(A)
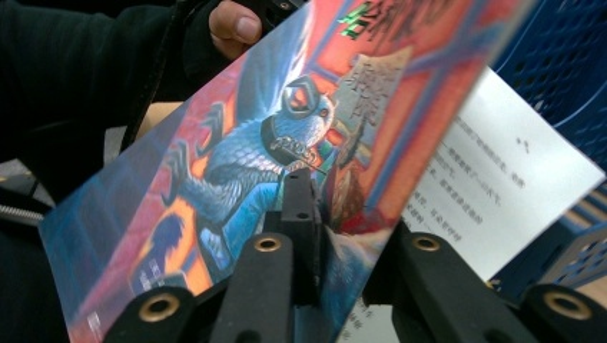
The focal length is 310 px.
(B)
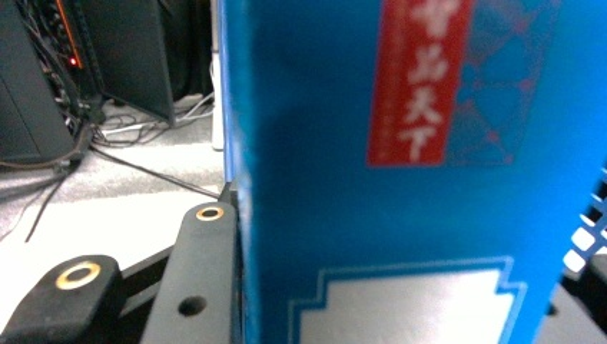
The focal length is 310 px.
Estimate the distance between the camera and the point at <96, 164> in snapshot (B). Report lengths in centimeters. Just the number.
141.6
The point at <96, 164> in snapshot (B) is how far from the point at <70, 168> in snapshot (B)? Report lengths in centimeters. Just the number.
9.8
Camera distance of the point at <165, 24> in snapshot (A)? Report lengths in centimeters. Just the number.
28.9
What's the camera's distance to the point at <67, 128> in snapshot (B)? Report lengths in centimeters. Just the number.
131.5
